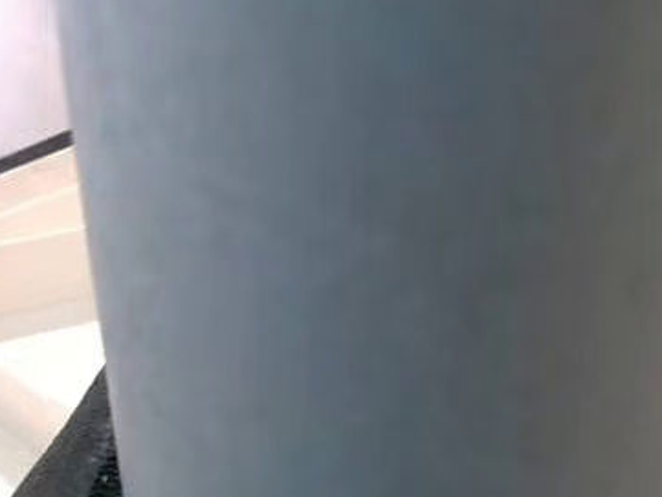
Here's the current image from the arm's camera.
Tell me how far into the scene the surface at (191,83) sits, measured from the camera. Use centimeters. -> 4.4
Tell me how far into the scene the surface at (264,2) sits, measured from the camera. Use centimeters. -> 4.1
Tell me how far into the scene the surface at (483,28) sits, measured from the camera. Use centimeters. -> 4.1
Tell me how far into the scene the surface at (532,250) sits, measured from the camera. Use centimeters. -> 4.7
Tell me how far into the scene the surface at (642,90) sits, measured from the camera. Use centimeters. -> 4.5
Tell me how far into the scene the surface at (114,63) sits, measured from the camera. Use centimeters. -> 4.7
